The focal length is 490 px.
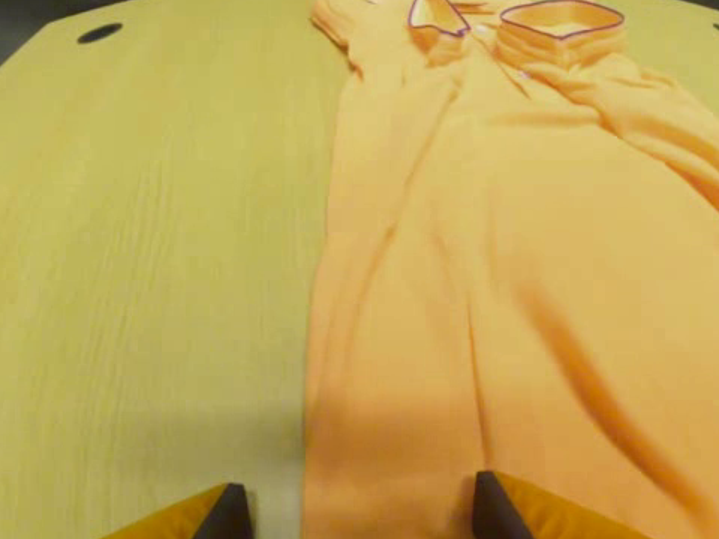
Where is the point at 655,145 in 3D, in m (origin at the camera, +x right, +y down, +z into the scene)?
(0.188, -0.090, 0.254)

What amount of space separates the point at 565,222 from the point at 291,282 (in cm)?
13.6

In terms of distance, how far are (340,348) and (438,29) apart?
263 mm

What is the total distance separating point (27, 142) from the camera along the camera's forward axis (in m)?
0.302

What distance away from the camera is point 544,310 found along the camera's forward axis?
0.620ft

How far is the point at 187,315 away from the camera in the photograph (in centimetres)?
20.1

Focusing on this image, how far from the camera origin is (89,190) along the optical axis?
10.19 inches

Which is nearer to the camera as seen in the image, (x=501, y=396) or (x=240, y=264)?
(x=501, y=396)

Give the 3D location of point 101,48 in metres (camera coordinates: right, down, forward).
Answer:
(-0.277, -0.273, 0.411)

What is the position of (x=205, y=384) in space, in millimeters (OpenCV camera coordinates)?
(-62, 52, 180)

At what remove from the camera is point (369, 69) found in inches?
12.37

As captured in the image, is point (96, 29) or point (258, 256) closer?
point (258, 256)

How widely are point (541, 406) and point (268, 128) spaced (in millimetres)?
237

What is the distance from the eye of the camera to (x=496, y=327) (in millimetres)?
186

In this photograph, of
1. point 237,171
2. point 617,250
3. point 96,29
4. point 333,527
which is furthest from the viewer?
point 96,29

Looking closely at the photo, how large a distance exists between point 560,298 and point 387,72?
21.8 centimetres

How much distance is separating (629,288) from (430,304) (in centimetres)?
9.4

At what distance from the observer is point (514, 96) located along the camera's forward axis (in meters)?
0.290

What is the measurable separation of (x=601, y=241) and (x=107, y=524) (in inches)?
10.15

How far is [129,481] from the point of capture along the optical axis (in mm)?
153

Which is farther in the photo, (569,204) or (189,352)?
(569,204)

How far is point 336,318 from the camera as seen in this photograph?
19.4 centimetres

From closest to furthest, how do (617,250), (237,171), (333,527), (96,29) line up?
1. (333,527)
2. (617,250)
3. (237,171)
4. (96,29)
